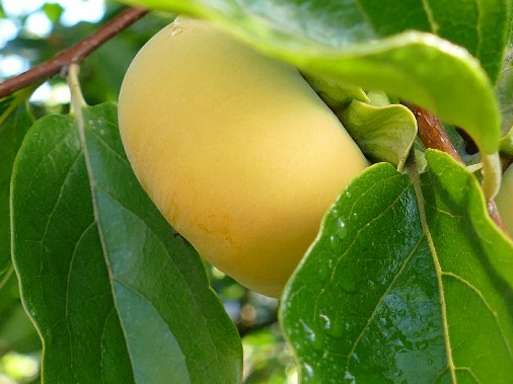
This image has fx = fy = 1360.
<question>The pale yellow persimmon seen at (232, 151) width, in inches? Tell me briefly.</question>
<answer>Just about 2.0 in.</answer>
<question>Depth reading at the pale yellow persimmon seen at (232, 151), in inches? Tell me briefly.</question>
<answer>It's 10.3 in away.</answer>
